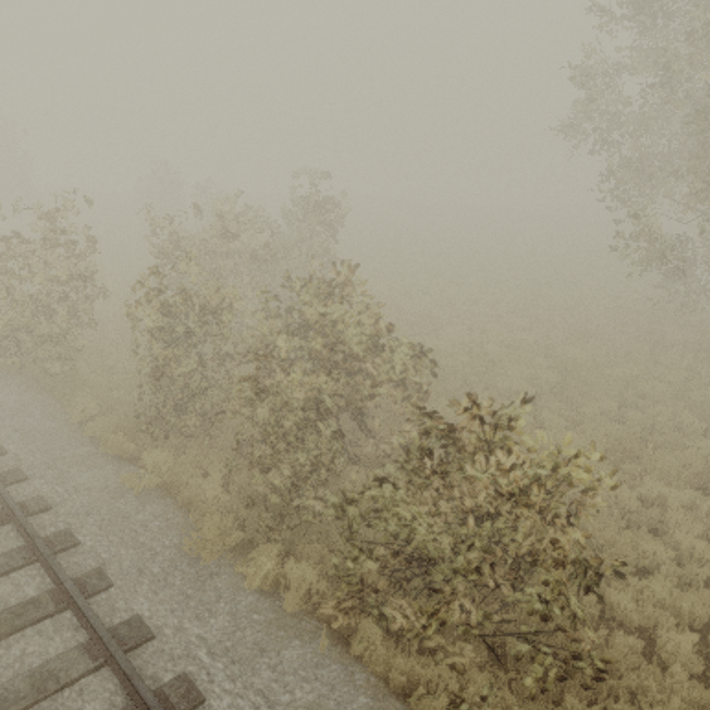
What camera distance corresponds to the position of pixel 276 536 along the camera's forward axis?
853 cm

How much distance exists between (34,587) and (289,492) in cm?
370

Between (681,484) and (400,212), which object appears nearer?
(681,484)

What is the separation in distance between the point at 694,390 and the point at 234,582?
13034 millimetres

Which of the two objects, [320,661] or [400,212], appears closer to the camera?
[320,661]

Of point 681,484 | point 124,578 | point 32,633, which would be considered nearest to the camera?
point 32,633

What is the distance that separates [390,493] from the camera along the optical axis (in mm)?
6789

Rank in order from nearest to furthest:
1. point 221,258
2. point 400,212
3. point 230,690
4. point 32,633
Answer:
point 230,690, point 32,633, point 221,258, point 400,212

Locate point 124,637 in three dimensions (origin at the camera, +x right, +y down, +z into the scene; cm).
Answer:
(-254, 310, 624)

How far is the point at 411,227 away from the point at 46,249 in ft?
105

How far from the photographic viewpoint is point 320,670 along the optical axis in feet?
20.8

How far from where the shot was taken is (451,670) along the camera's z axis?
6.91 metres

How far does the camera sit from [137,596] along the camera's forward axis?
22.6 ft

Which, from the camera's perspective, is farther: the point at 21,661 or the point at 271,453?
the point at 271,453

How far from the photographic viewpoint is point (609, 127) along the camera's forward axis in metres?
18.8

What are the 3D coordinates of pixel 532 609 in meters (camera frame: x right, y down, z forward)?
(1.75, 2.55, 5.97)

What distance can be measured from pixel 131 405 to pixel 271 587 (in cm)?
600

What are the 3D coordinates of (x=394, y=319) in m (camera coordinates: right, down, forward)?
(1.24, -1.17, 19.60)

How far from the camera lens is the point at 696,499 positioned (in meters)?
11.0

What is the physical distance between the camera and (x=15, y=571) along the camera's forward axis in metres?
7.09
